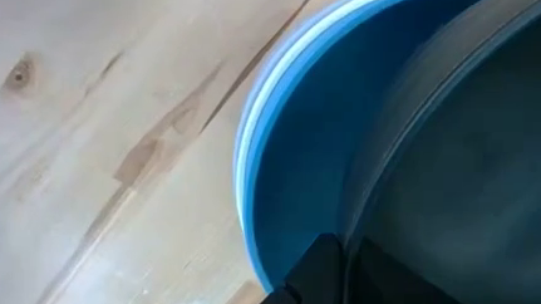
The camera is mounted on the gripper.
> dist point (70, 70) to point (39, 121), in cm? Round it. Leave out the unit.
3
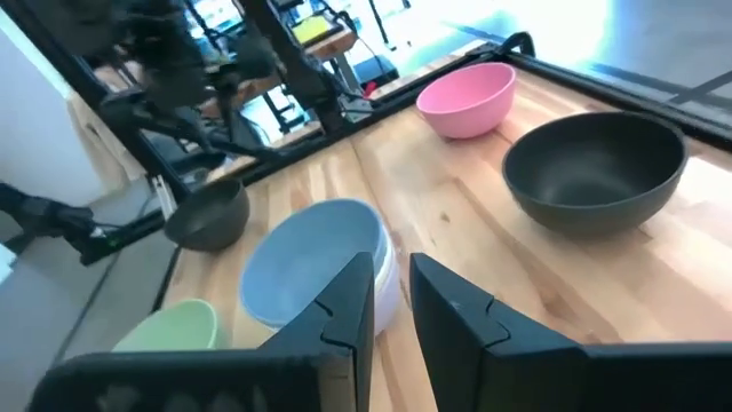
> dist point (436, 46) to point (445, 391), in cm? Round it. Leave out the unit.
361
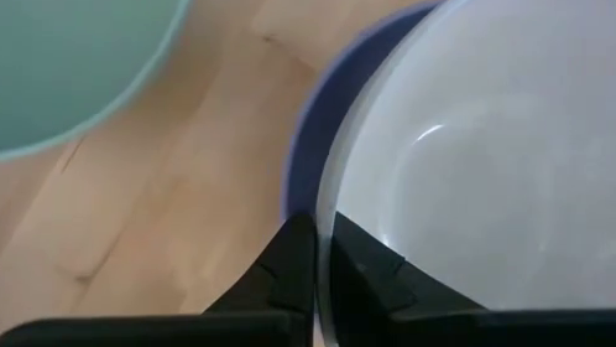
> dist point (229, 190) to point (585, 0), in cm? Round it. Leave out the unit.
16
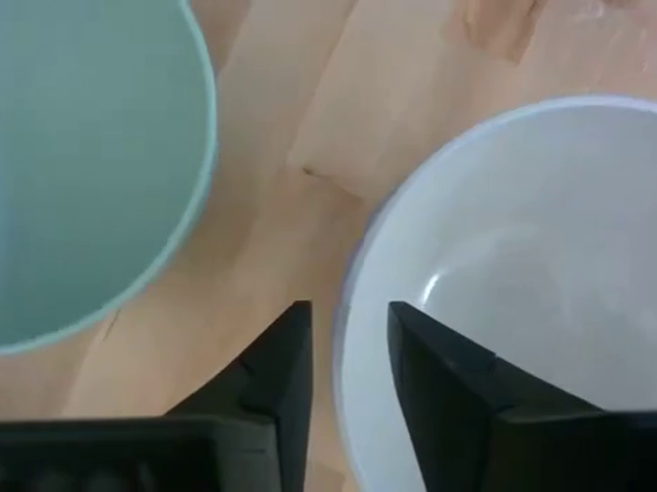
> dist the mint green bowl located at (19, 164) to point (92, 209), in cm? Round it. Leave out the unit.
4
